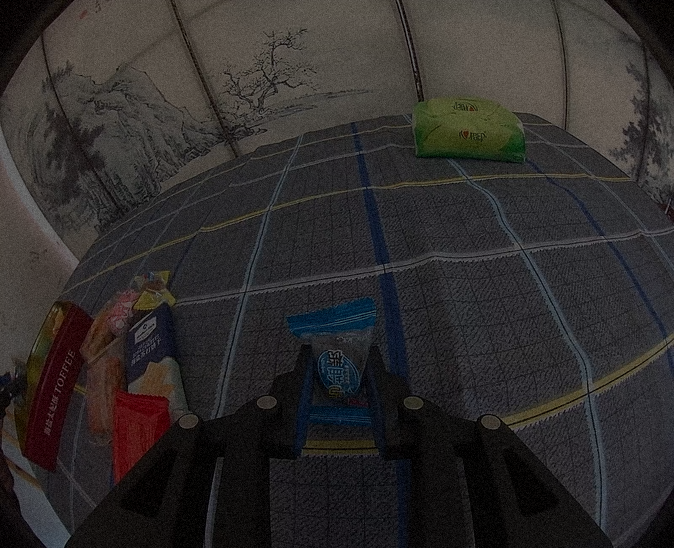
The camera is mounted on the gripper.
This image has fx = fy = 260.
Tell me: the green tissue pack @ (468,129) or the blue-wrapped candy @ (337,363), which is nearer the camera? blue-wrapped candy
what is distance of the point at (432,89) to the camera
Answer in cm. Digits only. 45.0
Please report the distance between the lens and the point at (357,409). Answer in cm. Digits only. 10.8
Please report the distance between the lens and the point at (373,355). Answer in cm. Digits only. 11.0
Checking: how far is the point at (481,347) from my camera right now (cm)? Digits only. 11.7
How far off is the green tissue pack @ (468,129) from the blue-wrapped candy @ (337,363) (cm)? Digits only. 27.2
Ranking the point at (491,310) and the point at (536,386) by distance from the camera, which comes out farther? point at (491,310)
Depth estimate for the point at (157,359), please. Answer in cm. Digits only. 14.5
